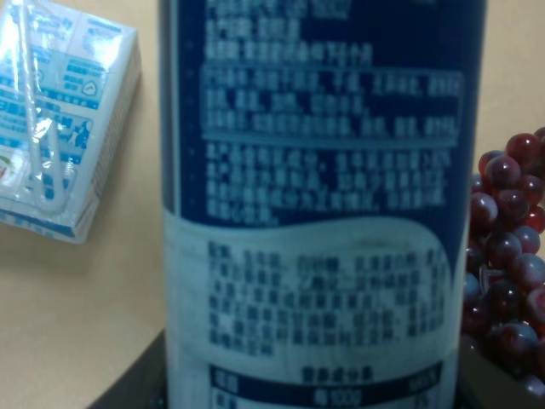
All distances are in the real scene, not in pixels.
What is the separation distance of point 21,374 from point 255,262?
23.1 cm

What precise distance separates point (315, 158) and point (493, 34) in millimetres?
368

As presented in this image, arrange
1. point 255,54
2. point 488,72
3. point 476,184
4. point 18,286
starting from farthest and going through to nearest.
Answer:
point 488,72 > point 476,184 > point 18,286 > point 255,54

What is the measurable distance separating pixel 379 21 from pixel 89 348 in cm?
24.5

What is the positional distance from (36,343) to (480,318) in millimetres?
227

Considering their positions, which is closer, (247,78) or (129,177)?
(247,78)

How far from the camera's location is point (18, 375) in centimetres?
25.3

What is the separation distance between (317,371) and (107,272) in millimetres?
224

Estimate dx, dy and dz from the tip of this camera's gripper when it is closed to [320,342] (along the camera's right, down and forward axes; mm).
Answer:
(4, -11, -49)

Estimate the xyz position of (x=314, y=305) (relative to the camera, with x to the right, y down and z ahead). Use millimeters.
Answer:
(5, 14, 70)

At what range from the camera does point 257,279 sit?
7.1cm

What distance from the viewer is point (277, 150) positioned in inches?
2.66

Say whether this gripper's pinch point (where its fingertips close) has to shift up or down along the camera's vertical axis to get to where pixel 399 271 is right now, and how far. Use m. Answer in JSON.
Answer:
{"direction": "up", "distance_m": 0.021}

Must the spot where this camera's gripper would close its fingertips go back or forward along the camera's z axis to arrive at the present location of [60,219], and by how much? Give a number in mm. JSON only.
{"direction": "forward", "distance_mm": 116}

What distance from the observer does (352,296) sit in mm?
70

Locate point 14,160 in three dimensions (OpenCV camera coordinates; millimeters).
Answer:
(-116, -20, 233)

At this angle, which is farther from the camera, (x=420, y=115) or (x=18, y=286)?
(x=18, y=286)

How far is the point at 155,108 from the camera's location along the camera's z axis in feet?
0.993

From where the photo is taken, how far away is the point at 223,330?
0.074 metres

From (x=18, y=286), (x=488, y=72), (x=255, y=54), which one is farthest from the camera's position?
(x=488, y=72)

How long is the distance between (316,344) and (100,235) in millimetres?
230

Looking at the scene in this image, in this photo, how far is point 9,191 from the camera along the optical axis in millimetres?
232

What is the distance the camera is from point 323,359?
71mm

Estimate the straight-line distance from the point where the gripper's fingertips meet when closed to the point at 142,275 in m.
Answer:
0.175

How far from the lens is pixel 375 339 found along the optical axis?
72 millimetres

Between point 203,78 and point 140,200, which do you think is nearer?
point 203,78

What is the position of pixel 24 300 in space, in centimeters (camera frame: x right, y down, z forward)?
(-12.6, 4.8, 26.3)
